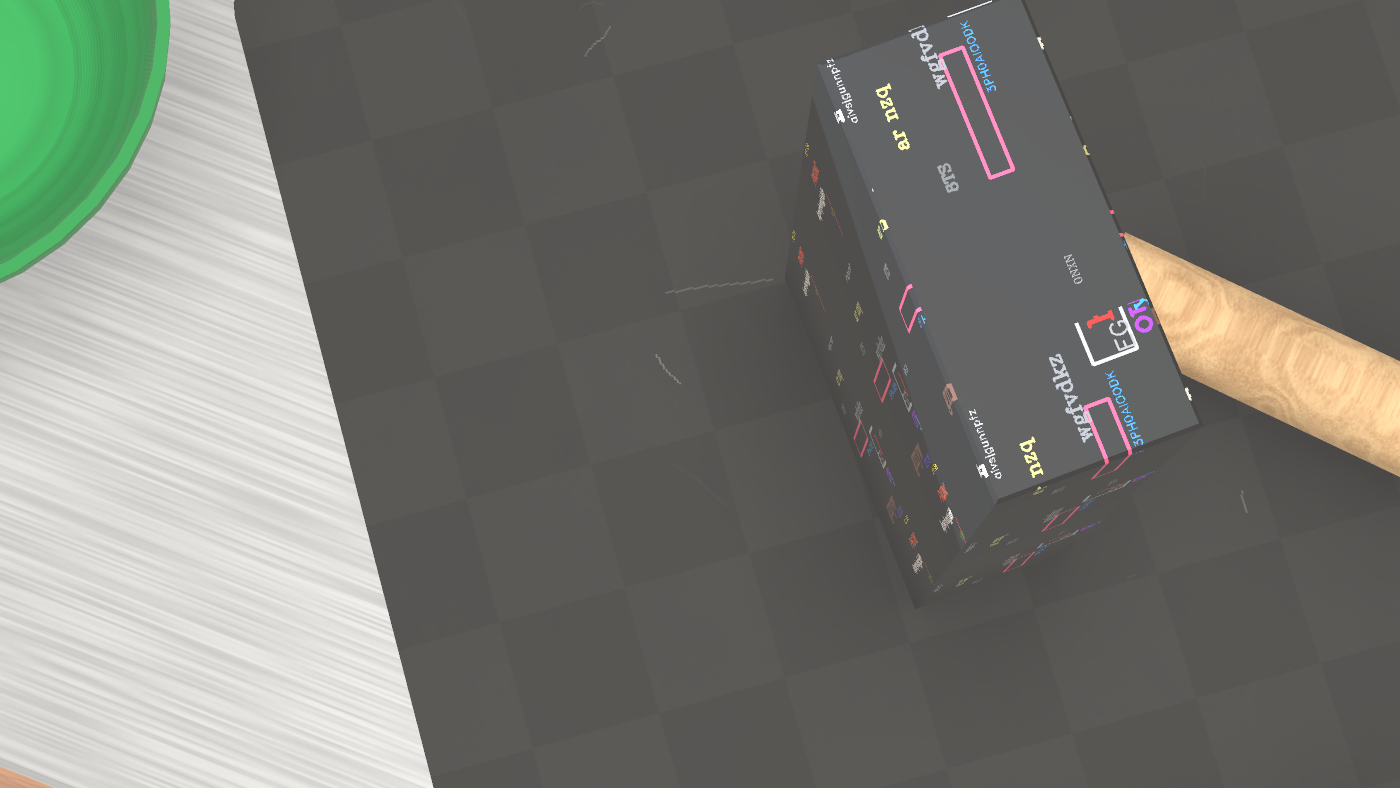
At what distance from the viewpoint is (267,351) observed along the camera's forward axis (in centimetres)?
63.7

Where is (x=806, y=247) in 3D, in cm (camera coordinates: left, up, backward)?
(-2.3, 3.2, -58.0)

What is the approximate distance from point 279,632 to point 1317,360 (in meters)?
0.252

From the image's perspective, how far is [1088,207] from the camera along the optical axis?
18.49 inches

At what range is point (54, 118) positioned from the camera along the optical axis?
25.30 inches

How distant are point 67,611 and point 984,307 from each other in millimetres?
264

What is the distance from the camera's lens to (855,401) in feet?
1.946

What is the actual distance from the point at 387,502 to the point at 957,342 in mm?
207

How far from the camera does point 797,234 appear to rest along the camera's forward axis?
0.587 meters

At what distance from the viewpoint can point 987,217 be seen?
18.47 inches

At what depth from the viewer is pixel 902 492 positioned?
0.571 metres

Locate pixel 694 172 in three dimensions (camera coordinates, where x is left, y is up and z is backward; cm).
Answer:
(0.1, 5.4, -64.5)

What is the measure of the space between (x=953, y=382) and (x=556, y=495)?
186mm

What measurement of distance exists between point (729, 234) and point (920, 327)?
0.178m

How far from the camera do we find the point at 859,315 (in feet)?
1.765

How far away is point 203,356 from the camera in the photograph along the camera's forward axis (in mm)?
636

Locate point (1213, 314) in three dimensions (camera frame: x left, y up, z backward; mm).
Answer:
(-120, 19, -613)

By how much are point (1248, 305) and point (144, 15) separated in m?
0.270
